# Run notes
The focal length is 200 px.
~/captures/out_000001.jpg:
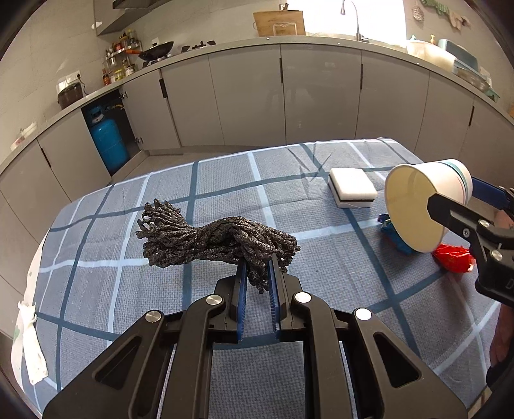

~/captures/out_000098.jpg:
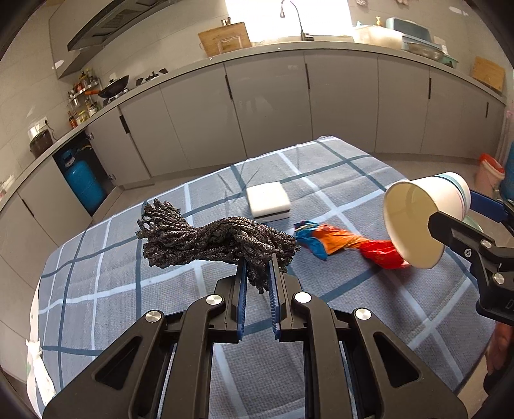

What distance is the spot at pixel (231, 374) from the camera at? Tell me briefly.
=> 14.4 centimetres.
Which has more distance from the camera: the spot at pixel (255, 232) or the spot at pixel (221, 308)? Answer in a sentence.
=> The farther one is the spot at pixel (255, 232).
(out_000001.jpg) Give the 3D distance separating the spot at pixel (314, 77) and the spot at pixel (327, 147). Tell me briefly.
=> Just about 78.0 centimetres.
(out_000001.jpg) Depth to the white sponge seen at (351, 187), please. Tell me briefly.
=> Approximately 23.4 centimetres.
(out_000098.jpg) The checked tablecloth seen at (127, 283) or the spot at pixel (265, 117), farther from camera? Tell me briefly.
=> The spot at pixel (265, 117), by depth.
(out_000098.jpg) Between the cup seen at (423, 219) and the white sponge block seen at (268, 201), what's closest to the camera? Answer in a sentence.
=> That's the cup.
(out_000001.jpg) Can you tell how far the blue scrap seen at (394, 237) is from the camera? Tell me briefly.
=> Close to 19.4 centimetres.
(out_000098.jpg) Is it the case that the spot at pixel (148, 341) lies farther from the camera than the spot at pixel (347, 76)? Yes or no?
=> No
